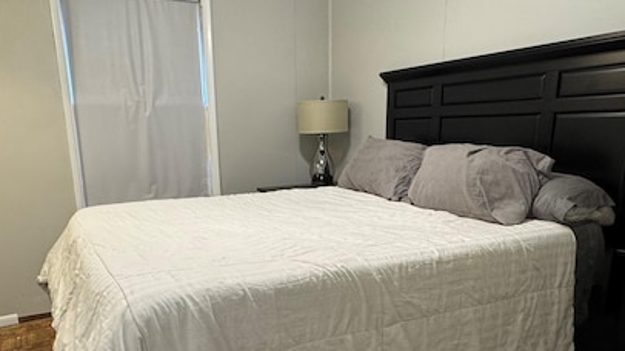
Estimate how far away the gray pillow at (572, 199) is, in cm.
192.9
